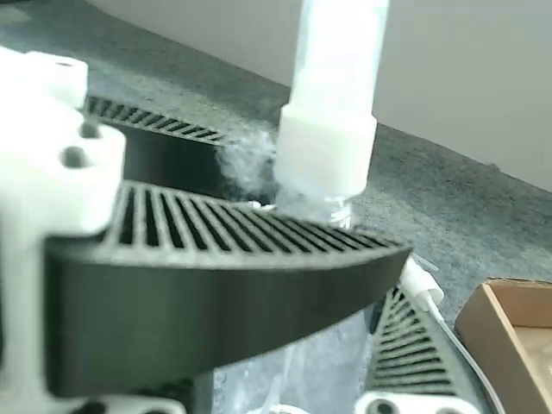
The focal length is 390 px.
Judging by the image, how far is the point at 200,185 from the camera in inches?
4.17

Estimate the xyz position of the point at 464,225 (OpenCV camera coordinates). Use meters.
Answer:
(0.156, 0.016, 0.342)

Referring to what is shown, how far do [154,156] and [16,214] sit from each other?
0.054m

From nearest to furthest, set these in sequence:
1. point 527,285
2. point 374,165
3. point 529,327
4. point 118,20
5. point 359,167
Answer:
point 359,167 → point 527,285 → point 529,327 → point 374,165 → point 118,20

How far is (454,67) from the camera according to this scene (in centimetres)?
40.2

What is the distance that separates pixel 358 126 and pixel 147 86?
41.5 cm

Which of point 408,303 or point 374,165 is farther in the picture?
point 374,165

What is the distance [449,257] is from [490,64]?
209mm

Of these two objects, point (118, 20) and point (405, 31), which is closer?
point (405, 31)

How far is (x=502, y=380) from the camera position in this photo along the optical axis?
207 mm

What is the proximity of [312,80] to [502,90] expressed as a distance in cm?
38.4

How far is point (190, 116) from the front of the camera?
40.7 cm

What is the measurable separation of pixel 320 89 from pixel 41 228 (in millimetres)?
58

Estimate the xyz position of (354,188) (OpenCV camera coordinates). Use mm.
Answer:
(17, -5, 96)

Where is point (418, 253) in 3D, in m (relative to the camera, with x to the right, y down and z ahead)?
(0.104, 0.036, 0.305)

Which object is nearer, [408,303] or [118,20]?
[408,303]

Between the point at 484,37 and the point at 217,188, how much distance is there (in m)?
0.375

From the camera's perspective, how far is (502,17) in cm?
36.0

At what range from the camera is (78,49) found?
1.609 ft

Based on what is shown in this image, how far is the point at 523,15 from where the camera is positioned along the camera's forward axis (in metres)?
0.352

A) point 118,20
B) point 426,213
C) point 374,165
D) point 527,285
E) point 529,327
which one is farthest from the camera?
point 118,20

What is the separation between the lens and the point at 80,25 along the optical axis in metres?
0.553

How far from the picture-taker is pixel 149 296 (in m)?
0.047
